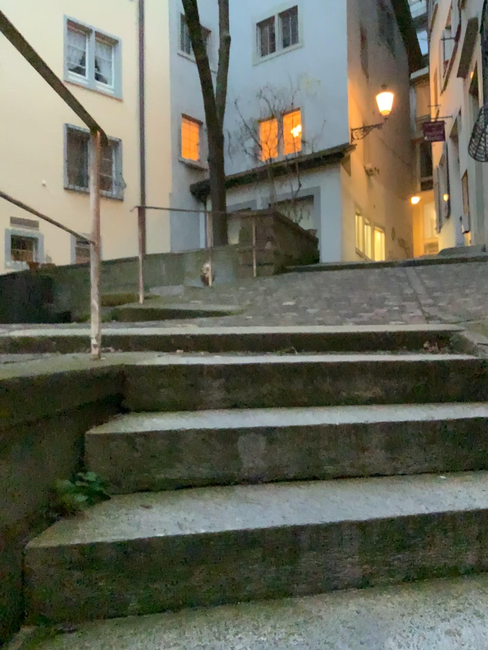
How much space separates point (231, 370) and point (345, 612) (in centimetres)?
95

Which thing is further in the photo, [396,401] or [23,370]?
[396,401]

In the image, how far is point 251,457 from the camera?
162 cm

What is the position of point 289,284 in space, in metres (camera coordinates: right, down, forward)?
(0.40, -0.28, 4.59)

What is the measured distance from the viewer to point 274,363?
6.50 feet

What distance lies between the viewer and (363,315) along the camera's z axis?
3215mm

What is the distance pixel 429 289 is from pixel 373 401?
89.7 inches

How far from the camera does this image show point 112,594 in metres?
1.20

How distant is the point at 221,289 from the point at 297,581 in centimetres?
347

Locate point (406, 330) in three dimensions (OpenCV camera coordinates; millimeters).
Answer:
(816, 61, 2709)

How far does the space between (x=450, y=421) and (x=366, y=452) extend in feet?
1.10

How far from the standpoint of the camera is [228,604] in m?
1.24

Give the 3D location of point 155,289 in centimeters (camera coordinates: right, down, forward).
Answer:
(-75, -24, 461)

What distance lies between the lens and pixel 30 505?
123cm

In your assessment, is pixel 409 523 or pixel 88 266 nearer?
pixel 409 523

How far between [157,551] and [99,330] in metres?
1.35

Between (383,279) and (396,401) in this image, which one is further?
(383,279)

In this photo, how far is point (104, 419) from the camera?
5.42 ft

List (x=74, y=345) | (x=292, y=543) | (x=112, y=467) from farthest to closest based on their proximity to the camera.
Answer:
(x=74, y=345)
(x=112, y=467)
(x=292, y=543)

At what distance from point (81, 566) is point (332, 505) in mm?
624

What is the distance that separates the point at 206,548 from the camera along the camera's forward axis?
1.25 metres

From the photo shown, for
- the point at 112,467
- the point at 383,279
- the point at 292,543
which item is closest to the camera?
the point at 292,543

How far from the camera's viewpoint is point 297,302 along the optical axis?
3.91 meters
